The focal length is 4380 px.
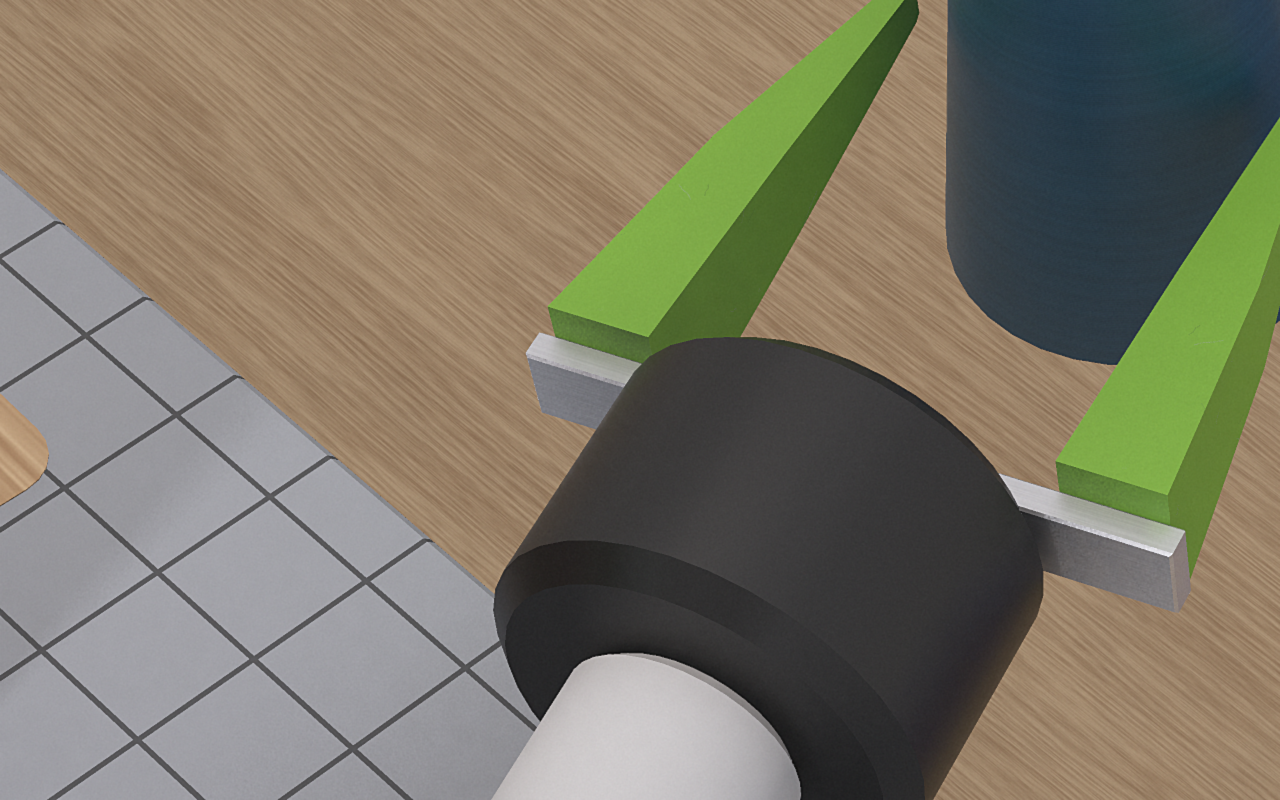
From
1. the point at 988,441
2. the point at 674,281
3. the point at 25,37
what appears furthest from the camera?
the point at 25,37

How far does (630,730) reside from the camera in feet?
2.257

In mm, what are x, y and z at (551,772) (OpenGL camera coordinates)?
(-14, -58, -687)

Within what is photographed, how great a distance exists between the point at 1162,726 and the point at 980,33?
906 millimetres

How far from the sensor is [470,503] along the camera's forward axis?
1.715 metres

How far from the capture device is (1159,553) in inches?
28.03

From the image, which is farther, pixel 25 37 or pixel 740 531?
pixel 25 37

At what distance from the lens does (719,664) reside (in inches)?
27.29

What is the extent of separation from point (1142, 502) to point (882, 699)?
0.197ft

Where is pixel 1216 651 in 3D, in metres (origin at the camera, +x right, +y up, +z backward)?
(0.221, -0.097, -1.682)

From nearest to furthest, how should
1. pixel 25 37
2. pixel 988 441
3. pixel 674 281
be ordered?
1. pixel 674 281
2. pixel 988 441
3. pixel 25 37

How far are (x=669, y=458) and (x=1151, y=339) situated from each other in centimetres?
9.0

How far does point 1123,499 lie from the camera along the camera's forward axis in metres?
0.716

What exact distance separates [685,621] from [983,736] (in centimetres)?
97.4

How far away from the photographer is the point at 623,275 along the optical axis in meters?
0.761

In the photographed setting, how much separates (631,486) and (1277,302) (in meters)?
0.132

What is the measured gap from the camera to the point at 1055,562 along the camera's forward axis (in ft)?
2.390

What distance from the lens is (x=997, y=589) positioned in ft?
2.327

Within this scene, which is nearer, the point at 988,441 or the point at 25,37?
the point at 988,441

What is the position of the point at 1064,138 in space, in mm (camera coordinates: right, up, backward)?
(76, 47, -783)

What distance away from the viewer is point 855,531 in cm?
69.2

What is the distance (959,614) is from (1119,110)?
0.387 feet

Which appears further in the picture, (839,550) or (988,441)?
(988,441)
